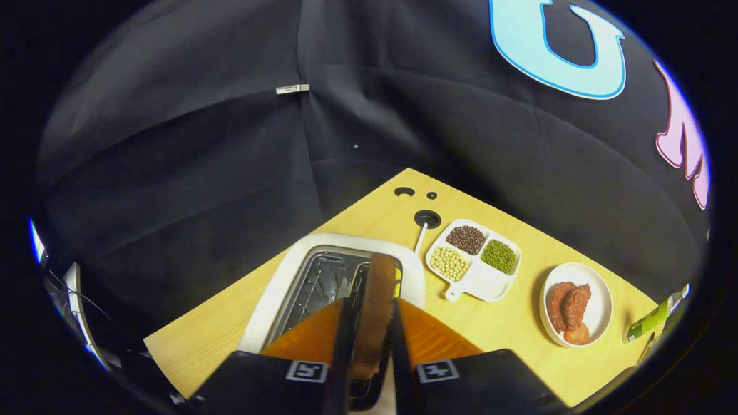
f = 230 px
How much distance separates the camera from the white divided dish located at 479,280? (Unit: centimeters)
31.1
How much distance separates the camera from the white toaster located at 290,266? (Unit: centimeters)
17.1
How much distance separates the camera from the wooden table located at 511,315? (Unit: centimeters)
27.1
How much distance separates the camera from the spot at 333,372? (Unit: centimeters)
6.3
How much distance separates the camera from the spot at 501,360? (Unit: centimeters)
5.7
